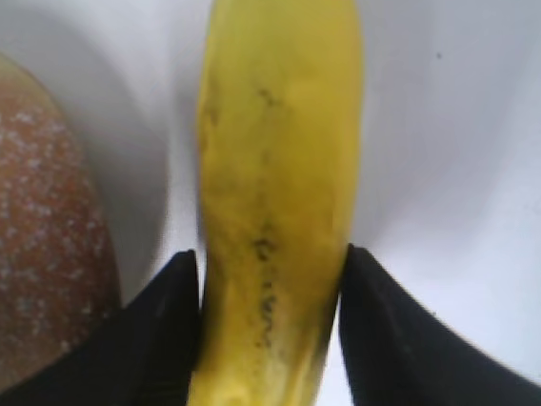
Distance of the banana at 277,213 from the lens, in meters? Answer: 0.10m
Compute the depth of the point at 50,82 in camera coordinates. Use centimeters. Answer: 13cm
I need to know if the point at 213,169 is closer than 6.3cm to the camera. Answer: No
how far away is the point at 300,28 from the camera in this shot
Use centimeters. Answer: 9cm
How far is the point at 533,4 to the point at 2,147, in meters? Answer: 0.13m
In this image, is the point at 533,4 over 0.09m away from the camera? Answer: Yes
